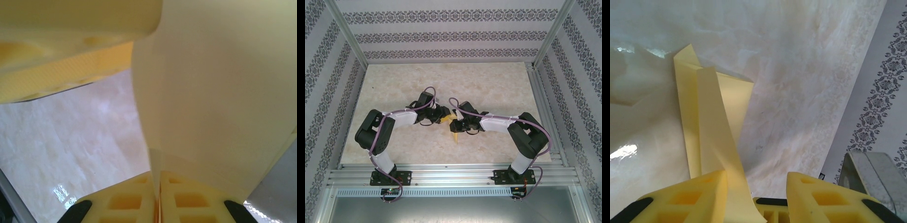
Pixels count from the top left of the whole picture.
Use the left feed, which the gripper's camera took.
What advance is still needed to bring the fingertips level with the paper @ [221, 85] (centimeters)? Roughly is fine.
3 centimeters.
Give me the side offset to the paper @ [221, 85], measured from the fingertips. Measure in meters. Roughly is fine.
Right 0.03 meters.
